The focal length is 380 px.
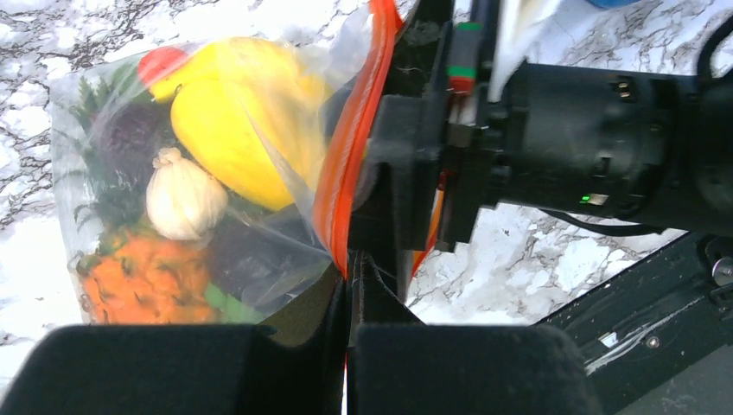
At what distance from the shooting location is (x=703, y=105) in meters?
0.116

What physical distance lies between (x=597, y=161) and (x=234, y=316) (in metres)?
0.196

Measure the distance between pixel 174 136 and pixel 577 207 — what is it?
0.210 meters

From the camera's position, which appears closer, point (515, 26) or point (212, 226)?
point (515, 26)

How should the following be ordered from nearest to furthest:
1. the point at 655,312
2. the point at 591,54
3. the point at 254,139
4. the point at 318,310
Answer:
the point at 318,310 → the point at 254,139 → the point at 591,54 → the point at 655,312

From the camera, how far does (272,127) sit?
20.9 cm

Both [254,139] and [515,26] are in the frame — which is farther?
[254,139]

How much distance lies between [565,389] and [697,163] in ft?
0.418

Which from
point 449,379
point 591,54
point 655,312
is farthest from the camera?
point 655,312

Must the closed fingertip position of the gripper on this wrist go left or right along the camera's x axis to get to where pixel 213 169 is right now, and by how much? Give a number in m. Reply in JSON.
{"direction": "left", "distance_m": 0.081}

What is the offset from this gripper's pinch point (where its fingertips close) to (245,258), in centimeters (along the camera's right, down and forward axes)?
(-6.6, 0.8, 7.0)

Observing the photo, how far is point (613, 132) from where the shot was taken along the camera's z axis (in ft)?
0.407

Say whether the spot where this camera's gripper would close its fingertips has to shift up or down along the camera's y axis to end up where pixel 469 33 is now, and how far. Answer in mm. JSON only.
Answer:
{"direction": "up", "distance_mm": 74}

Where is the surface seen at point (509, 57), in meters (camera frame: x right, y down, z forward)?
(0.043, -0.048, 0.116)

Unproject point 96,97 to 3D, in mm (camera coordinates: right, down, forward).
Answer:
(-190, -80, 257)

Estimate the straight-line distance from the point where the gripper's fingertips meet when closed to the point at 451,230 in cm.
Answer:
4.4

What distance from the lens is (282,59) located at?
221 mm

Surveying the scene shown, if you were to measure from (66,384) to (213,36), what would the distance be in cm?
32.0

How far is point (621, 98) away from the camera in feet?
0.410

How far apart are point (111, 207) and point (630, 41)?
43.3 centimetres

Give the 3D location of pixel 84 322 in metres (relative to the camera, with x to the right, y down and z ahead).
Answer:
(-0.234, 0.091, 0.304)

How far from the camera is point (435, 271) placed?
0.334 meters

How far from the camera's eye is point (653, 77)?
0.427 ft

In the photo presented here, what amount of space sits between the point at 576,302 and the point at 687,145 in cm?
27.7

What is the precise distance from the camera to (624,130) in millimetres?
123

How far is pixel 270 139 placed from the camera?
20.7 cm

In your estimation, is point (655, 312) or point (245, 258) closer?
point (245, 258)
